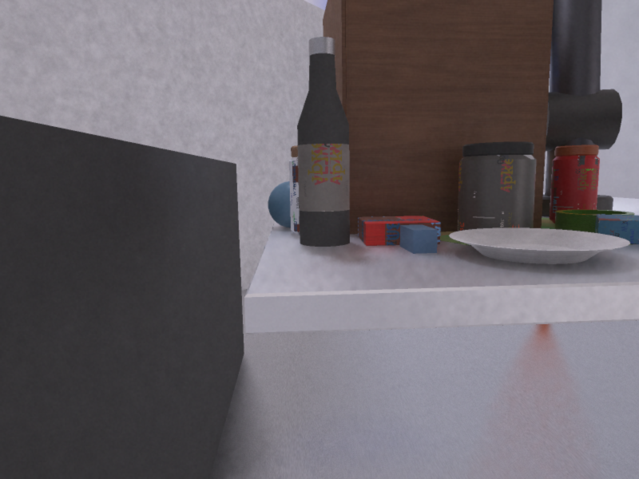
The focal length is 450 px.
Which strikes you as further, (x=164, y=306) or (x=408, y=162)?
(x=164, y=306)

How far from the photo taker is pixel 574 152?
2.150 feet

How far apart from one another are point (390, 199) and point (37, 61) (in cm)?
253.3

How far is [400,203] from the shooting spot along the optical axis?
61.0 centimetres

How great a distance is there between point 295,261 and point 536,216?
1.267 ft

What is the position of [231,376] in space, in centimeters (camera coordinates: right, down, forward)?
(-37.4, 58.1, 190.4)

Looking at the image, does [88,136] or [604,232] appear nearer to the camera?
[604,232]

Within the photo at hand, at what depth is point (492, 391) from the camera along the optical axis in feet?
6.316

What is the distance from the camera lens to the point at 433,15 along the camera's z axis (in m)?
0.579

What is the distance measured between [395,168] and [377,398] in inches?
58.83

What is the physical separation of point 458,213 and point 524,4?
0.290 meters

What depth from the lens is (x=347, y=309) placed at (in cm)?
31.6

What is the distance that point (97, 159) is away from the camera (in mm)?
654

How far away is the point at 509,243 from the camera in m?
0.483

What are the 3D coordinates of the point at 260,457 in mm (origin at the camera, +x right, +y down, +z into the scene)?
(-196, 730, 1499)

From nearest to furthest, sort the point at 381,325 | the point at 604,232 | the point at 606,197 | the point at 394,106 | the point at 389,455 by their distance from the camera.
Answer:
1. the point at 381,325
2. the point at 604,232
3. the point at 394,106
4. the point at 606,197
5. the point at 389,455

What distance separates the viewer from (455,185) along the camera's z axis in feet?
2.010
